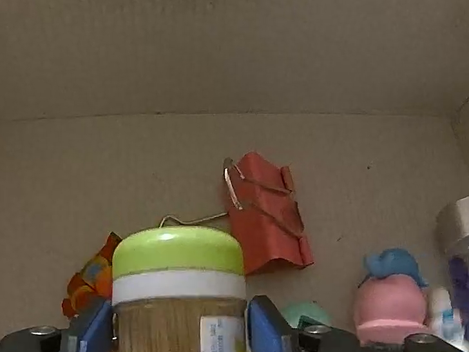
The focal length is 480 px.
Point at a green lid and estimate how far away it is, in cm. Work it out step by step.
Location: (158, 249)
Endpoints: (176, 226), (177, 269)
Apparent size = √((177 − 176)² + (269 − 226)²) = 43 px
True size ≈ 1.2 cm
Distance = focal length × true size ÷ apparent size = 480 × 1.2 ÷ 43 = 13.4 cm
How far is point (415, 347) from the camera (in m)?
0.09
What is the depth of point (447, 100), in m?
0.24
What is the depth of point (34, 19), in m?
0.18
